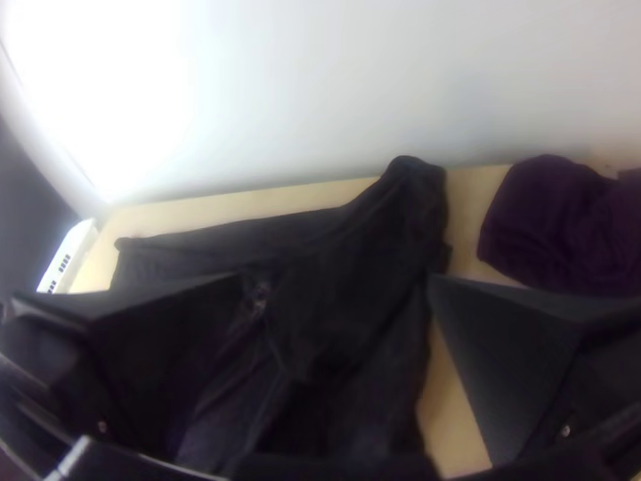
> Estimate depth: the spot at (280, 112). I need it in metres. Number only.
0.537
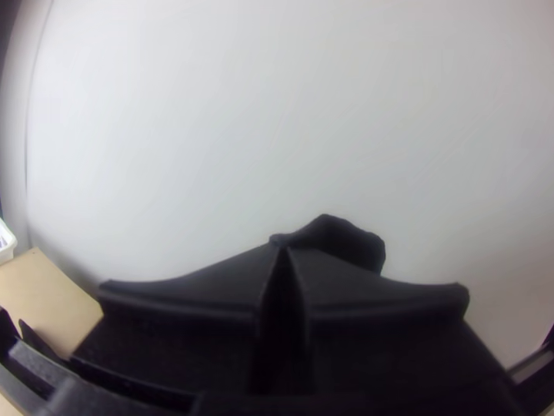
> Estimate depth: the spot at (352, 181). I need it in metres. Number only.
0.405
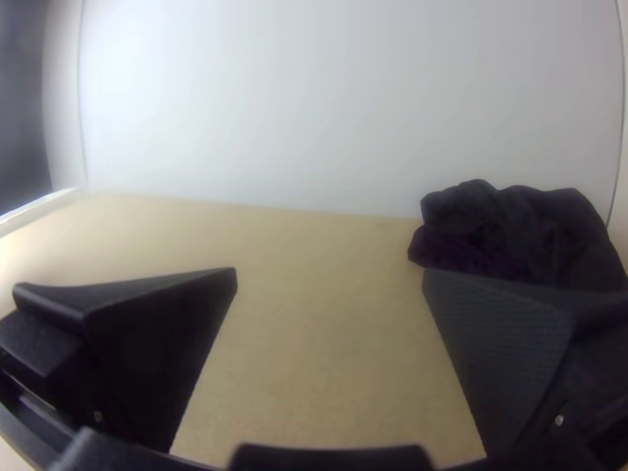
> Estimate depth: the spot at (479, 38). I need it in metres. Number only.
0.447
